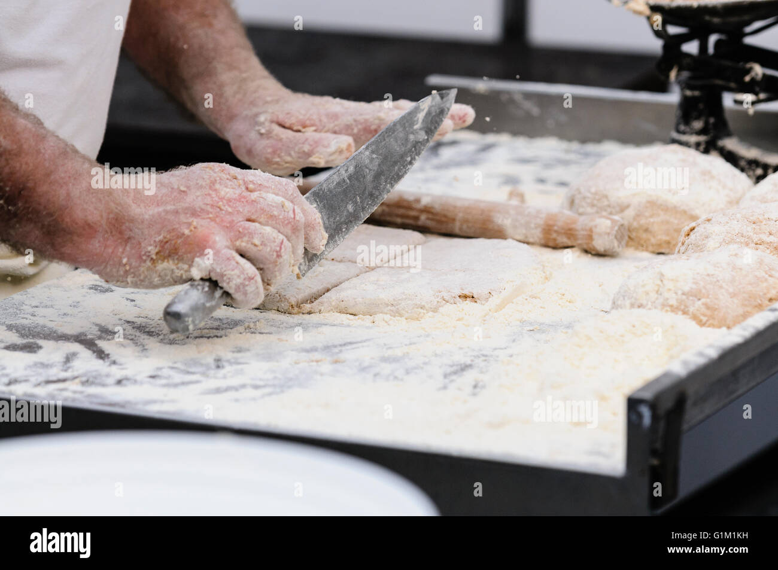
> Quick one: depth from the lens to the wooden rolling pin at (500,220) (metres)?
The camera is 1.27m from the wooden rolling pin at (500,220).
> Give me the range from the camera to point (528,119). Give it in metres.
Roughly 1.63m from the viewpoint.
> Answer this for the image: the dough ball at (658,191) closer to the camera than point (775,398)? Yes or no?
no
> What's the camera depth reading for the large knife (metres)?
Looks like 1.12m.
